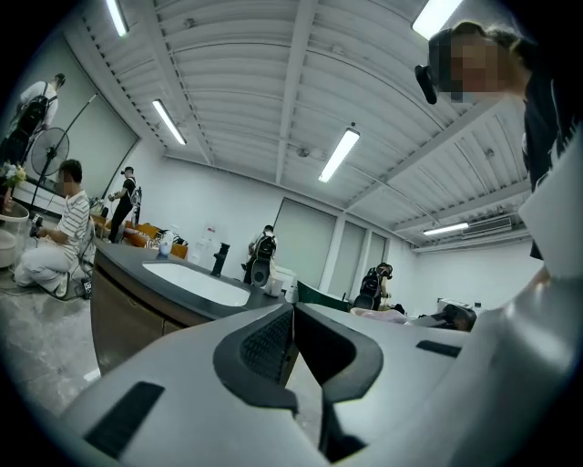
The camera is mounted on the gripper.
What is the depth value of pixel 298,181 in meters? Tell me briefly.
It's 3.47 m away.

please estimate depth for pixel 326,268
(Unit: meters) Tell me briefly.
Around 3.55 m.

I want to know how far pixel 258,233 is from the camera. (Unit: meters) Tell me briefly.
Roughly 3.36 m from the viewpoint.

